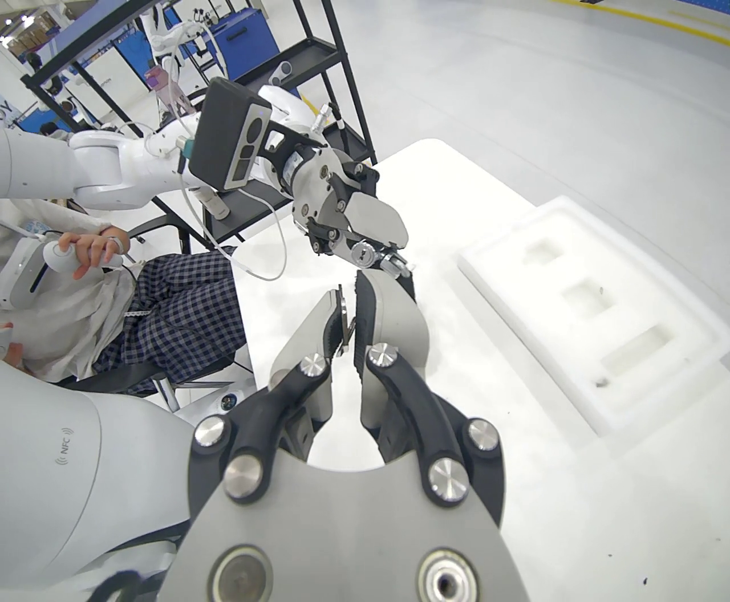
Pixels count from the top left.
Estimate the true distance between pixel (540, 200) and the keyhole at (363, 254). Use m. about 1.361 meters
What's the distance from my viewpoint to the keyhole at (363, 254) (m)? about 0.199 meters
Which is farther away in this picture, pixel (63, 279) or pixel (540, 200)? pixel (540, 200)
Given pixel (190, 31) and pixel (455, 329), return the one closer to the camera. pixel (455, 329)
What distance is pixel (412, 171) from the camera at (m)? about 0.638 meters
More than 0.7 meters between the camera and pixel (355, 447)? nope
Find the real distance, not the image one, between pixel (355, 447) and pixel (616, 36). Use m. about 3.074 meters
